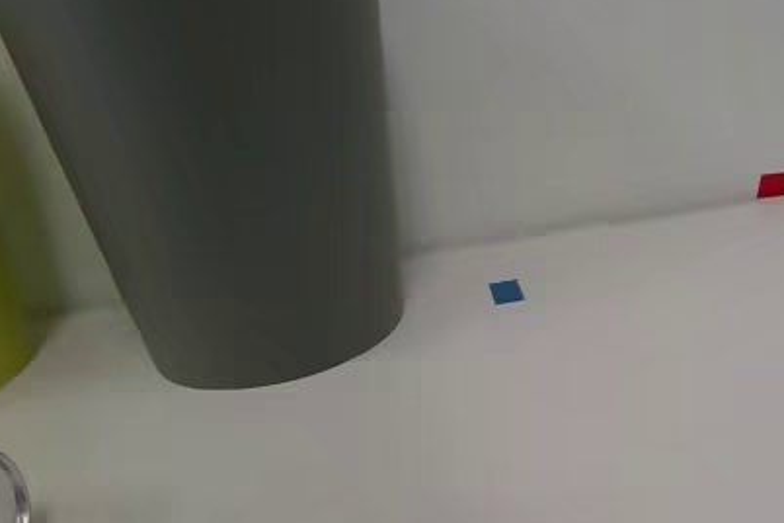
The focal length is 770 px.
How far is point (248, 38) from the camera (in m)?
0.339
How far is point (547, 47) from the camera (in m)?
0.535
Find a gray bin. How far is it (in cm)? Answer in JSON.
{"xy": [223, 116], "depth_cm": 35.1}
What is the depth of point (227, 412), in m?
0.396
